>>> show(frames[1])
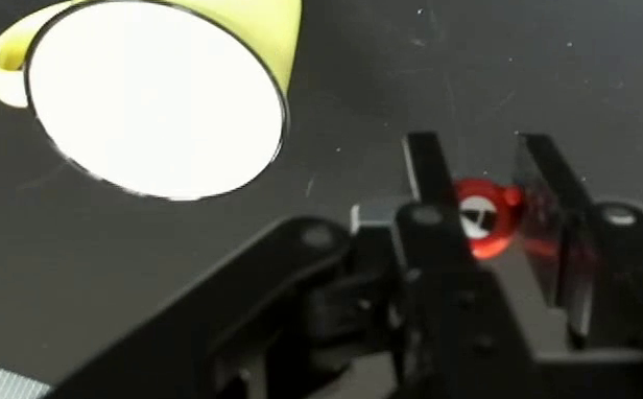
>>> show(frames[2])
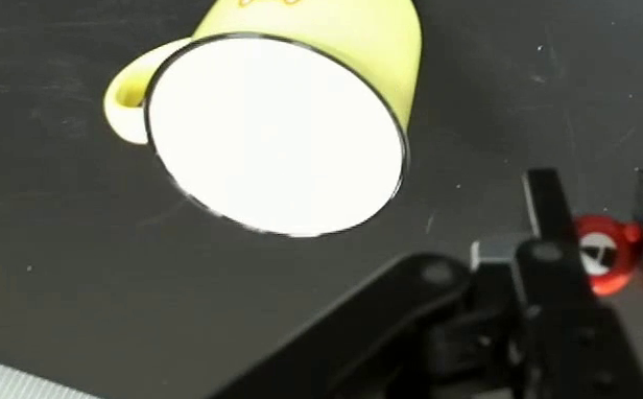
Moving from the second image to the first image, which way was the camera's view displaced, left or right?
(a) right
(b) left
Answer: (a) right
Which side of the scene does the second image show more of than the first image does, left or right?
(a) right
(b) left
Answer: (b) left
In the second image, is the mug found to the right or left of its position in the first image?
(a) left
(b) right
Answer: (b) right
